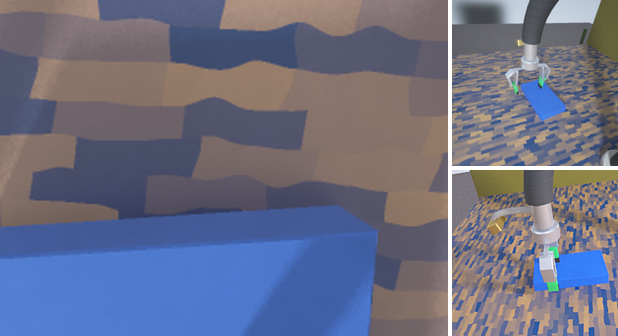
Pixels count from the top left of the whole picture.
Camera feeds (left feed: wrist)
Roughly how far is pixel 314,280 from pixel 158,203 in the actual scene?
=> 4.9 cm
If you measured straight from pixel 385,153 to pixel 19,324 with a ruler, what would you get?
=> 11.6 cm
Tell me the distance from the camera to pixel 38,11.
=> 16.3 cm
Which has more distance from the camera: pixel 385,153 or pixel 86,287?
=> pixel 385,153
